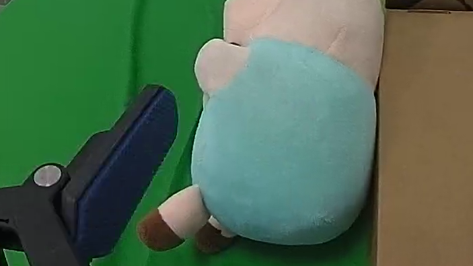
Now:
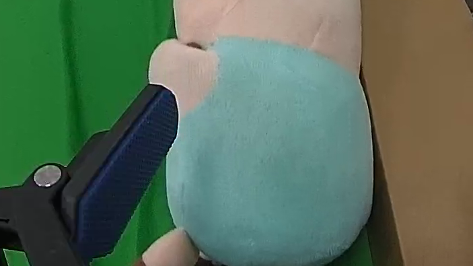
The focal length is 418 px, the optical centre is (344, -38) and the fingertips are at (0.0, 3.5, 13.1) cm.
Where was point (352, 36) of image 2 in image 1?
[369, 48]
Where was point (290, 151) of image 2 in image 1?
[298, 128]
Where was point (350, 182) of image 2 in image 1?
[346, 162]
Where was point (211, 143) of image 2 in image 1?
[233, 111]
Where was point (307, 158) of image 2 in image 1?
[312, 137]
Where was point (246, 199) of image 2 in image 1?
[256, 168]
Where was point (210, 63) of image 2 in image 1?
[243, 54]
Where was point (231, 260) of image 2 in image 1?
[236, 224]
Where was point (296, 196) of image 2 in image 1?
[300, 171]
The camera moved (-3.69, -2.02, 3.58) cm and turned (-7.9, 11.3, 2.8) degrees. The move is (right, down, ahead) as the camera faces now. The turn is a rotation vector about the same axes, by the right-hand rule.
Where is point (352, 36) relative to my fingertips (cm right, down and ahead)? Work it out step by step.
Same point in image 1: (369, 48)
Lens distortion: small
With the camera's turn undone = (369, 48) rotated by (7.9, -11.3, -2.8) degrees = (289, -10)
Shift in x = 289 − 352 = -63 px
Pixels from centre = 289 − 344 = -55 px
Depth = (focal length × move right − pixels from centre × move ahead) / shift = (418 × (-3.69) − (-55) × 3.58) / (-63) = (-1542.42 − (-196.9)) / (-63) = -1345.52 / (-63) = 21.4 cm
Right of the camera = (x − centre x) × depth / focal length = (352 − 344) × 21.4 / 418 = 0.4 cm
Down from the camera = (y − centre y) × depth / focal length = (36 − (-38)) × 21.4 / 418 = 3.8 cm
Offset = (right, down, depth) − fingertips = (0.4, 3.8, 21.4) − (0.0, 3.5, 13.1) = (0.4, 0.3, 8.3) cm
Is that point where the fingertips would close? no
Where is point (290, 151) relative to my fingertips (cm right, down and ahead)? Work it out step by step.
Same point in image 1: (298, 128)
Lens distortion: significant, but it mostly cancels in the depth
With the camera's turn undone = (298, 128) rotated by (7.9, -11.3, -2.8) degrees = (222, 73)
Shift in y = 73 − 151 = -78 px
Pixels from centre = 73 − (-38) = 111 px
Depth = (focal length × move down − pixels from centre × move ahead) / shift = (418 × (-2.02) − 111 × 3.58) / (-78) = (-844.36 − 397.38) / (-78) = -1241.74 / (-78) = 15.9 cm
Right of the camera ≈ -2.2 cm
Down from the camera ≈ 7.8 cm
Offset = (right, down, depth) − fingertips = (-2.2, 7.8, 15.9) − (0.0, 3.5, 13.1) = (-2.2, 4.3, 2.8) cm
Is that point where the fingertips would close? no
